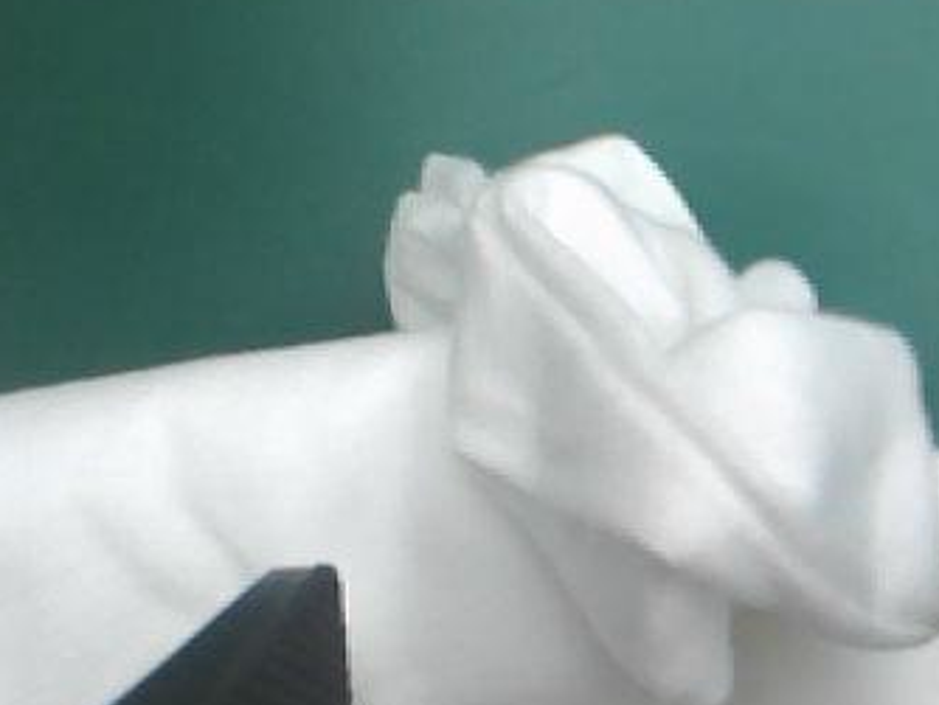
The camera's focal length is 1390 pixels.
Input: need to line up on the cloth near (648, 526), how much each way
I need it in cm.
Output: left: 0.1 centimeters and up: 1.7 centimeters
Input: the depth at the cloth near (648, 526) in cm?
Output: 11.0 centimeters
